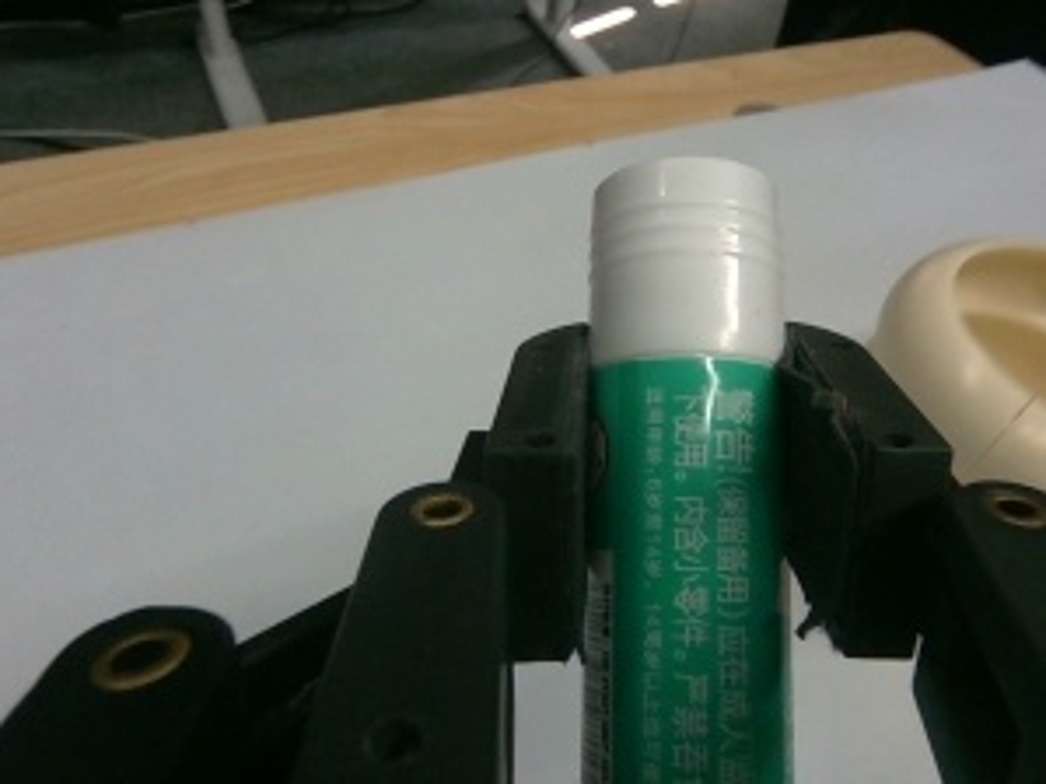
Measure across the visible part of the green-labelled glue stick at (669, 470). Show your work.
Physical size ≈ 2.1 cm
Edges: (603, 470), (778, 470)
Apparent size = 778 - 603 = 175 px
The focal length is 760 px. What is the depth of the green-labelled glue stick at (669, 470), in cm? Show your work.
Depth = focal length × physical size / apparent size = 760 × 2.1 / 175 = 9.1 cm
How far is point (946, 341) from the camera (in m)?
0.201
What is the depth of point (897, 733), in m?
0.227
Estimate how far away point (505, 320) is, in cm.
31.5
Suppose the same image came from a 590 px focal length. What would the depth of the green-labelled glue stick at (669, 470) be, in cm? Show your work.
Depth = focal length × physical size / apparent size = 590 × 2.1 / 175 = 7.1 cm
